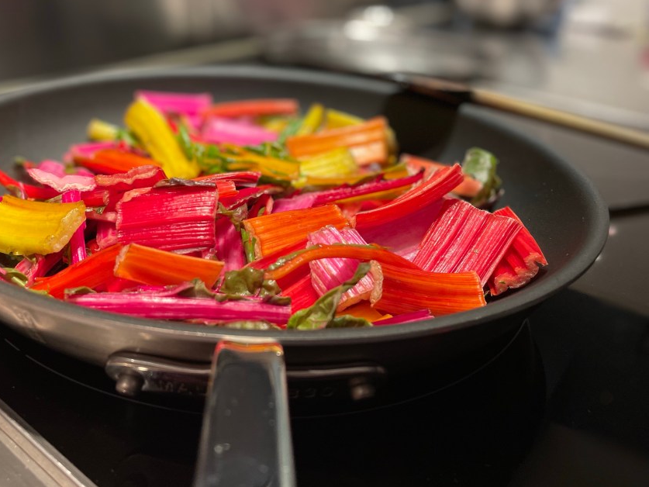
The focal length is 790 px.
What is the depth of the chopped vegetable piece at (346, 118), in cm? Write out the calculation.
Edge pixels: (324, 118), (363, 122)
Actual size: about 2.1 cm
Size in pixels = sqrt((363 - 324)^2 + (122 - 118)^2) = 39 px
Distance from the camera = focal length * actual size / size in pixels = 790 * 2.1 / 39 = 42.5 cm
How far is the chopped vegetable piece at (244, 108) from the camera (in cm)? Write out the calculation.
Edge pixels: (203, 111), (298, 105)
Actual size: about 5.5 cm
Size in pixels = sqrt((298 - 203)^2 + (111 - 105)^2) = 95 px
Distance from the camera = focal length * actual size / size in pixels = 790 * 5.5 / 95 = 45.7 cm
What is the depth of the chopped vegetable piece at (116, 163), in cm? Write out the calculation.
Edge pixels: (74, 158), (158, 164)
Actual size: about 3.8 cm
Size in pixels = sqrt((158 - 74)^2 + (164 - 158)^2) = 84 px
Distance from the camera = focal length * actual size / size in pixels = 790 * 3.8 / 84 = 35.7 cm
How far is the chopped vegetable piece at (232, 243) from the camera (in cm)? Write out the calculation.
Edge pixels: (222, 216), (233, 270)
Actual size: about 2.1 cm
Size in pixels = sqrt((233 - 222)^2 + (270 - 216)^2) = 55 px
Distance from the camera = focal length * actual size / size in pixels = 790 * 2.1 / 55 = 30.2 cm
